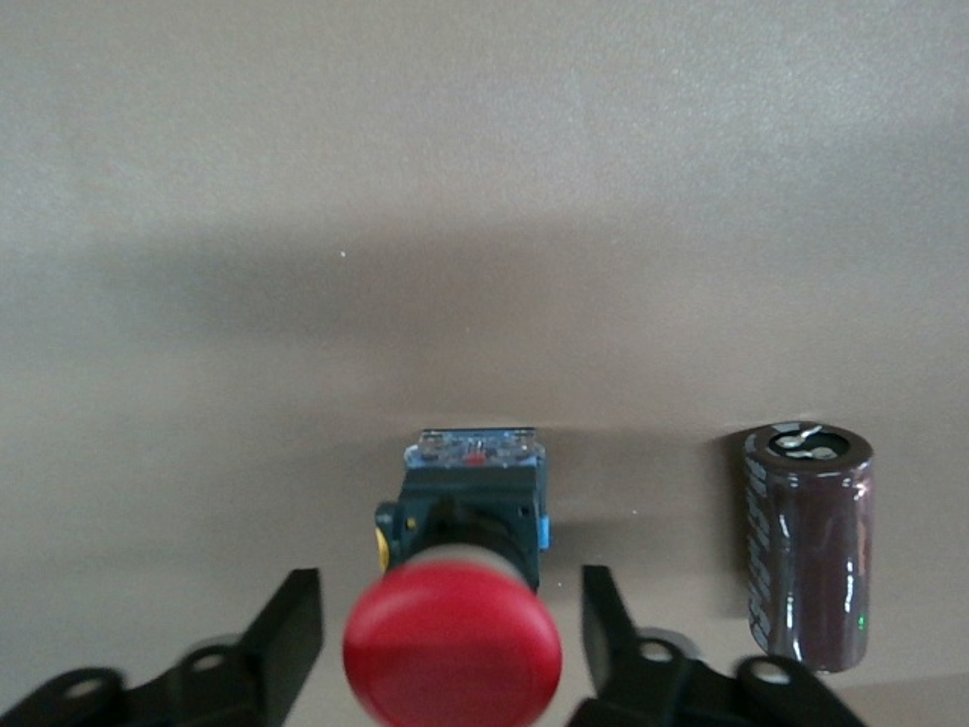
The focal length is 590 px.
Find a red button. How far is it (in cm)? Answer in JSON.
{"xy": [451, 644], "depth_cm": 10.0}
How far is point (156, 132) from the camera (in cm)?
14.9
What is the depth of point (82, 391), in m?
0.170
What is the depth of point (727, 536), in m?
0.177
